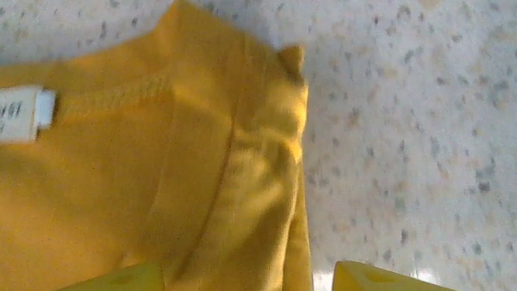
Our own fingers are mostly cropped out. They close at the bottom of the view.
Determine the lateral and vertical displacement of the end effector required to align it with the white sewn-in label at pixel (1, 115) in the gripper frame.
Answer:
0.08 meters to the left; 0.04 meters up
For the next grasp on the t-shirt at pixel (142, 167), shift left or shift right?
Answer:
Left
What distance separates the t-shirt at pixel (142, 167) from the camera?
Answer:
0.11 meters
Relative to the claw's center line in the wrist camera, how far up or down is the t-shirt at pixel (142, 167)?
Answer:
0.02 meters up
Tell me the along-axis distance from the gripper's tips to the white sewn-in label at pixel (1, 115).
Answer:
0.03 meters
